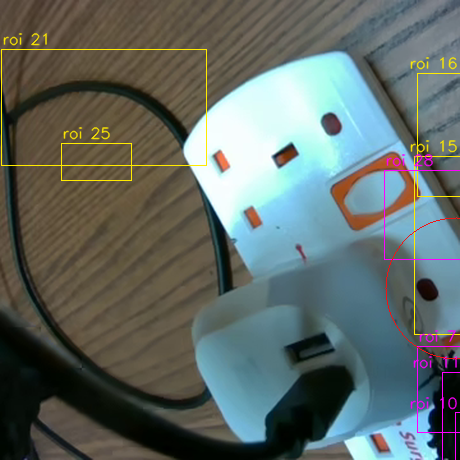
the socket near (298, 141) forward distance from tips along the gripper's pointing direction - 53 millimeters
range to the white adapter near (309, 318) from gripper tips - 22 millimeters
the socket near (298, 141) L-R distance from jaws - right 17 millimeters
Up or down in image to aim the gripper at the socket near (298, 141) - up
